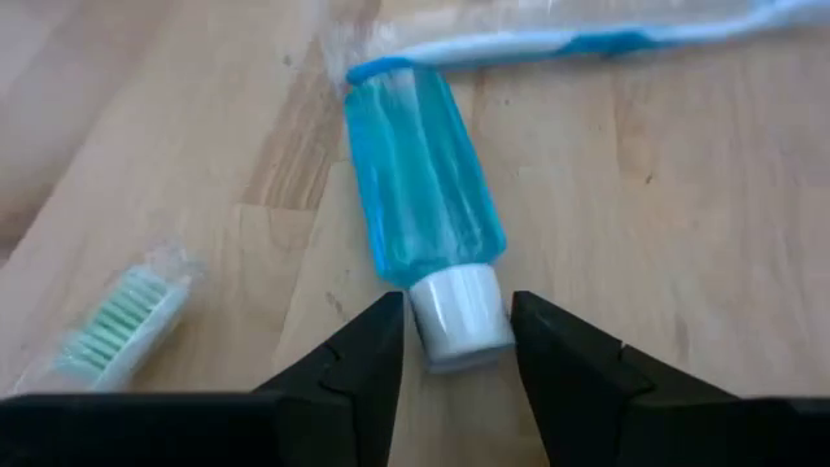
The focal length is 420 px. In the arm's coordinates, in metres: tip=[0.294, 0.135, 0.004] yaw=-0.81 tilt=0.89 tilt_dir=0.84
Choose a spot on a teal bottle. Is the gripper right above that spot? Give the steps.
Teal bottle: pixel (424, 195)
Going straight down, the gripper lands at: (458, 306)
Offset right in the picture ≈ -0.008 m
Offset up in the picture ≈ 0.028 m
Picture right, in the arm's axes = (cos(yaw), sin(yaw)) = (cos(-0.81), sin(-0.81)) = (0.689, -0.724)
Picture up, in the arm's axes = (-sin(yaw), cos(yaw)) = (0.724, 0.689)
Move = offset right · picture right + offset up · picture up = -0.008 · (0.689, -0.724) + 0.028 · (0.724, 0.689) = (0.015, 0.025) m
New position = tip + move = (0.294, 0.135) + (0.015, 0.025) = (0.309, 0.160) m
Length of the move = √(0.015² + 0.025²) = 0.029 m
Lined up (within 0.02 m)? 0.029 ≥ 0.02, so no
